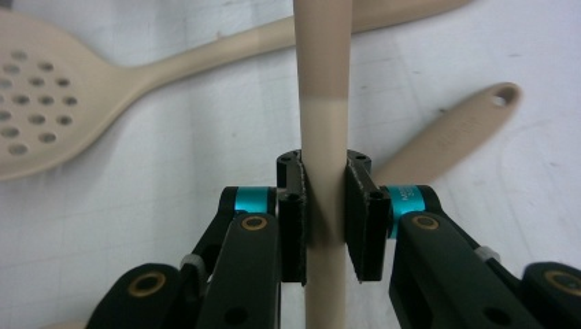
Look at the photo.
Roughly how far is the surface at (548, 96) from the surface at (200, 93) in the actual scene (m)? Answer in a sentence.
Taking depth into account, the surface at (548, 96) and the surface at (200, 93) are 0.191 m apart.
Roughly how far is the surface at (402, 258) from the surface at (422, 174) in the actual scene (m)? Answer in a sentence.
Taking depth into account, the surface at (402, 258) and the surface at (422, 174) are 0.073 m apart.
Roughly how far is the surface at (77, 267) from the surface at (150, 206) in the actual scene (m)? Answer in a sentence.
Taking depth into account, the surface at (77, 267) and the surface at (150, 206) are 0.045 m apart.
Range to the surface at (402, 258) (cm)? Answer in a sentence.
The camera is separated from the surface at (402, 258) by 7.1 cm.
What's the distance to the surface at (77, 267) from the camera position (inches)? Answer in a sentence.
The estimated depth of the surface at (77, 267) from the camera is 5.8 in.
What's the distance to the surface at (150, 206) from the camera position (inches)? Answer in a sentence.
In this image, the depth of the surface at (150, 206) is roughly 6.1 in.
